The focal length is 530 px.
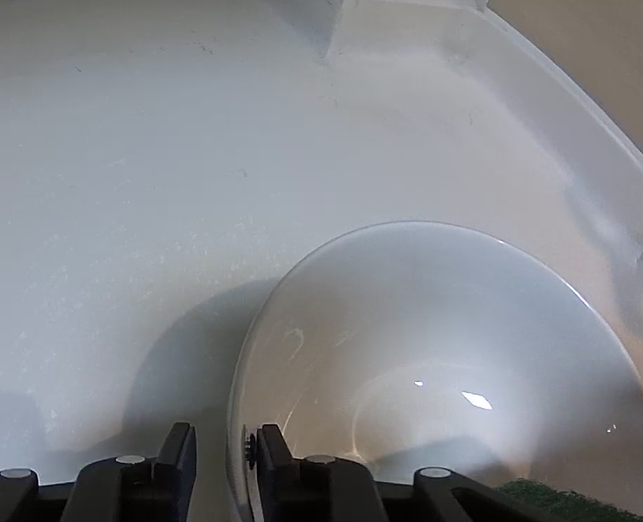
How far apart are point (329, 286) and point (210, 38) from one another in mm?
264

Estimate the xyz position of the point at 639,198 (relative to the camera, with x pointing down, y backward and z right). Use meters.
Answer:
(-0.051, -0.339, 0.235)

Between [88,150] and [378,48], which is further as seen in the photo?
[378,48]

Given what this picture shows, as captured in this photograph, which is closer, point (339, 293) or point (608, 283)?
point (339, 293)

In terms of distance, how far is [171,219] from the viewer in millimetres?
245

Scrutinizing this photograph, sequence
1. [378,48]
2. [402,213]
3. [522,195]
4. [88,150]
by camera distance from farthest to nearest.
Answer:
1. [378,48]
2. [522,195]
3. [402,213]
4. [88,150]

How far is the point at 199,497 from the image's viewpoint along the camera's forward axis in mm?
171

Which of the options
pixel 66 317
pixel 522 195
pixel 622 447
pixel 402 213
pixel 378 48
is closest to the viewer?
pixel 622 447

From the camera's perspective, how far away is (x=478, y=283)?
197 mm

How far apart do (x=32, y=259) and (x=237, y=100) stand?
0.544 ft

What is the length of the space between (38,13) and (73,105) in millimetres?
135

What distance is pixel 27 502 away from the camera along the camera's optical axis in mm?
72

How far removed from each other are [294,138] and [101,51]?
0.483 feet

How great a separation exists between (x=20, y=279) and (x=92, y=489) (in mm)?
156

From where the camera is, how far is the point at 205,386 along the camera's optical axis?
0.199m

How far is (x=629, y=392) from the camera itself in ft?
0.558

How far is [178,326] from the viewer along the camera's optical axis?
211 millimetres

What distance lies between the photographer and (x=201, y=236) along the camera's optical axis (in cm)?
24.3

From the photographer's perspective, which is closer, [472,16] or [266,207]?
[266,207]

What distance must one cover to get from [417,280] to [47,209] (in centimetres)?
17.0

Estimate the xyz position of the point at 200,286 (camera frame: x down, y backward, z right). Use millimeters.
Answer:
(11, -226, -52)

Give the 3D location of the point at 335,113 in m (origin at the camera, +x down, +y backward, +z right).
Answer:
(-0.096, -0.339, 0.011)

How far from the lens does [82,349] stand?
0.192m
